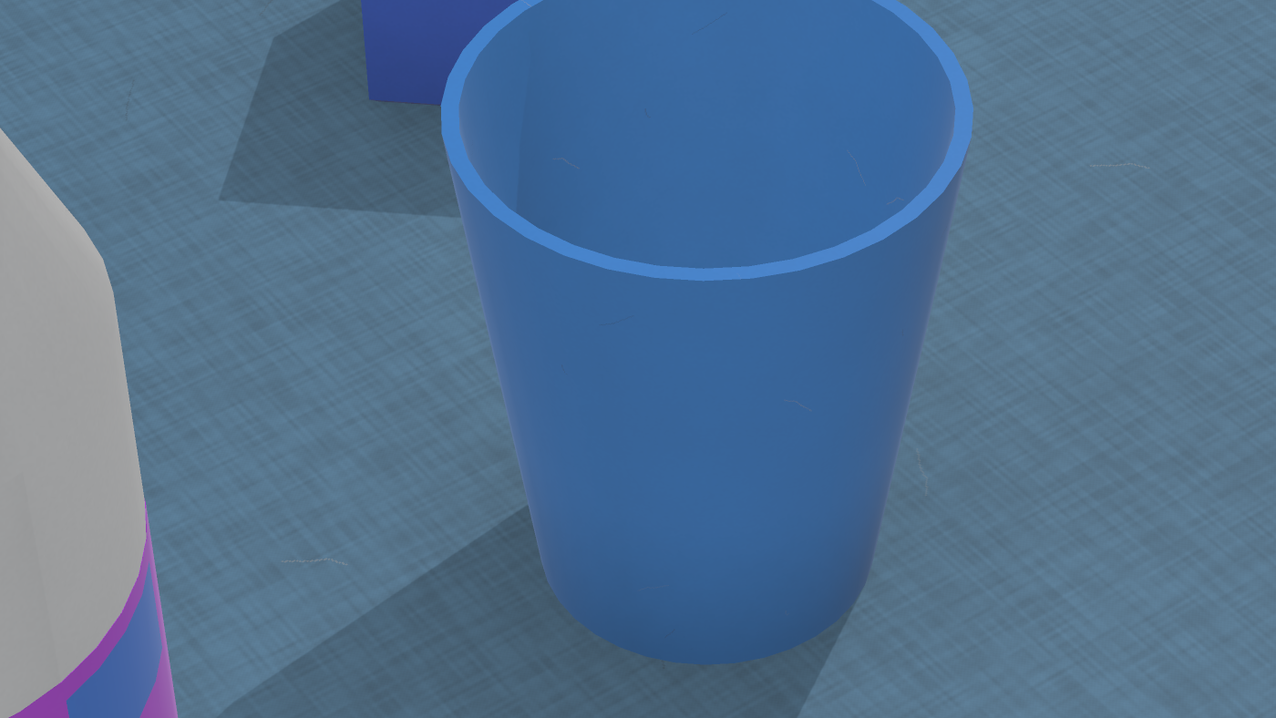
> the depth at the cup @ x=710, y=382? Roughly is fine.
58 cm
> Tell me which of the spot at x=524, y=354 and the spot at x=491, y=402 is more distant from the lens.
the spot at x=491, y=402
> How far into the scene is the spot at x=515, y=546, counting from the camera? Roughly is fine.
66 cm
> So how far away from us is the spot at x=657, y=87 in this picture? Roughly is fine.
64 cm
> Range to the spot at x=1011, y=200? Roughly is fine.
73 cm
